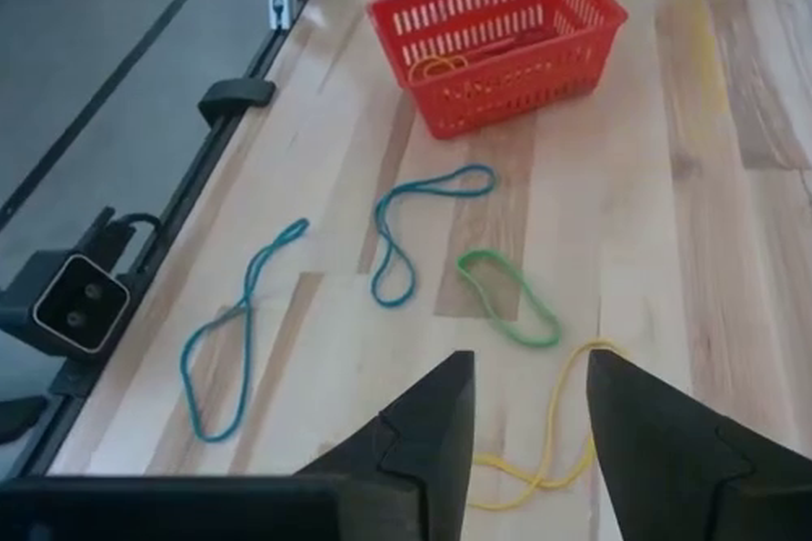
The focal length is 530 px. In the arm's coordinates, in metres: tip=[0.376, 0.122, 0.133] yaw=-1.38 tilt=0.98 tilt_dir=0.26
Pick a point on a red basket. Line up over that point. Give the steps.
Red basket: at (489, 34)
Spot straight below the gripper: (542, 518)
Gap right in the picture ≈ -0.018 m
Gap up in the picture ≈ 0.350 m
Picture right, in the arm's axes = (cos(yaw), sin(yaw)) = (cos(-1.38), sin(-1.38)) = (0.190, -0.982)
Picture up, in the arm's axes = (-sin(yaw), cos(yaw)) = (0.982, 0.190)
Move = gap right × picture right + gap up × picture up = -0.018 × (0.190, -0.982) + 0.350 × (0.982, 0.190) = (0.340, 0.084) m
Target = tip + move = (0.376, 0.122) + (0.340, 0.084) = (0.716, 0.206) m
Length of the move = √(0.340² + 0.084²) = 0.350 m
Lined up before moving (within 0.02 m)? 0.350 ≥ 0.02, so no
